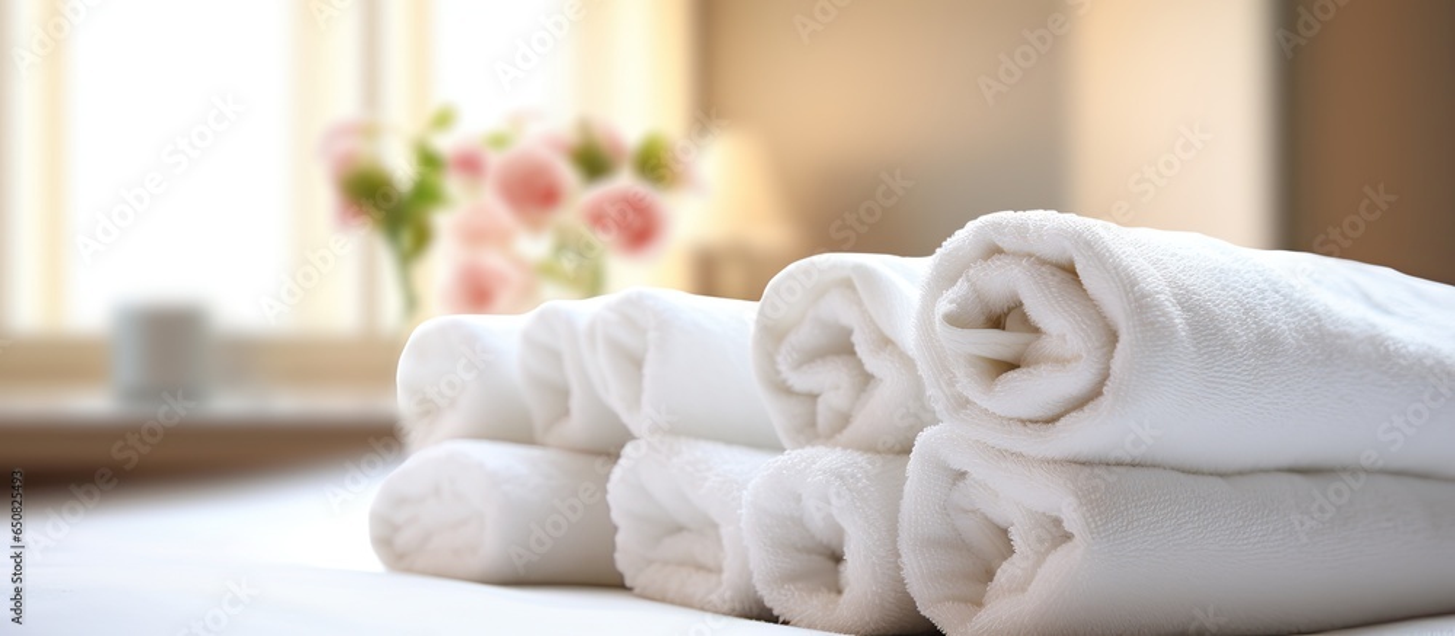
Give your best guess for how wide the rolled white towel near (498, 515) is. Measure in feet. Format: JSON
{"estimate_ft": 0.3}

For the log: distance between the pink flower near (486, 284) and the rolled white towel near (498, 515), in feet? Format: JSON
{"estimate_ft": 3.0}

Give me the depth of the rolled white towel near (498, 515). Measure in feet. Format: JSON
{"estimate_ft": 4.5}

